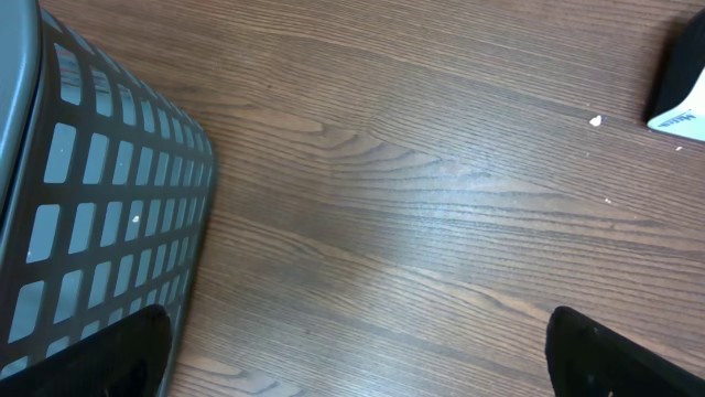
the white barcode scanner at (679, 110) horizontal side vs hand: right
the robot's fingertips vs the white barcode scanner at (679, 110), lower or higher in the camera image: lower
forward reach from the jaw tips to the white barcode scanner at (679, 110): 25.9 centimetres
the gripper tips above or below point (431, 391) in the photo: above
